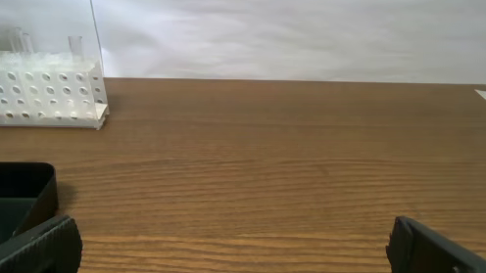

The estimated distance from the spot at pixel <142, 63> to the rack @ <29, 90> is 22.1 cm.
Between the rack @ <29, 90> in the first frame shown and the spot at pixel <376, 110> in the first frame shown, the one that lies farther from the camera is the spot at pixel <376, 110> in the first frame shown.
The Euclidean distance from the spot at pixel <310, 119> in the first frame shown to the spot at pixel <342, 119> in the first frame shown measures 5.0 cm.
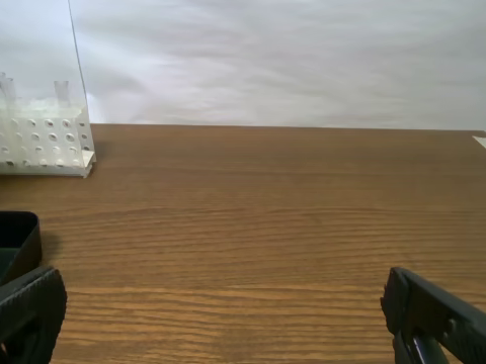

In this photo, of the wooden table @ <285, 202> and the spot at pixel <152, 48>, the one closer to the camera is the wooden table @ <285, 202>.
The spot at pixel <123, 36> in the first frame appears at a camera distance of 57.1 cm.
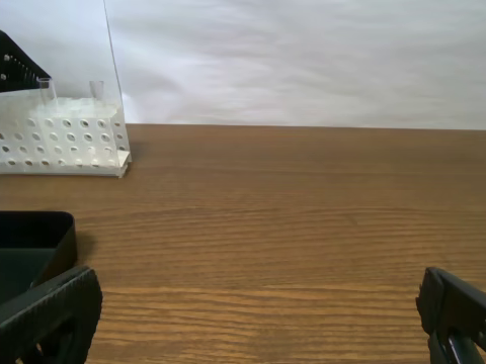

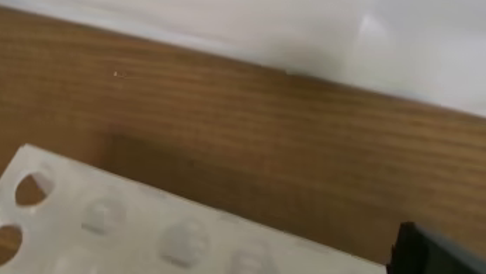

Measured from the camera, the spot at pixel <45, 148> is 28.0 cm away.
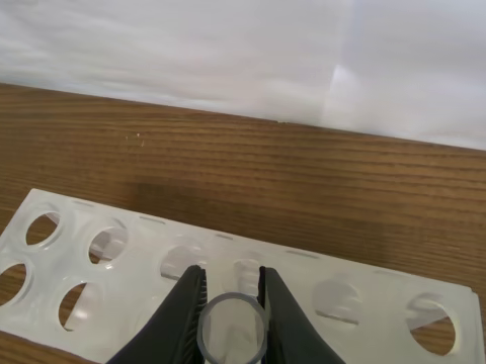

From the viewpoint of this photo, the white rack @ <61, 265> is 12.6 cm away.
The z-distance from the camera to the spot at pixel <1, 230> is 23.6 cm.
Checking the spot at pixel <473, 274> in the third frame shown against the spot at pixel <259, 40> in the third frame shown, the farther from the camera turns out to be the spot at pixel <259, 40> in the third frame shown.
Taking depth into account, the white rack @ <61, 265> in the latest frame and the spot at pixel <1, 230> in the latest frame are 15.4 cm apart.
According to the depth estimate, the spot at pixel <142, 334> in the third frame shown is 26.6 cm from the camera.
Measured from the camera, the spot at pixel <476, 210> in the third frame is 40.9 cm away.
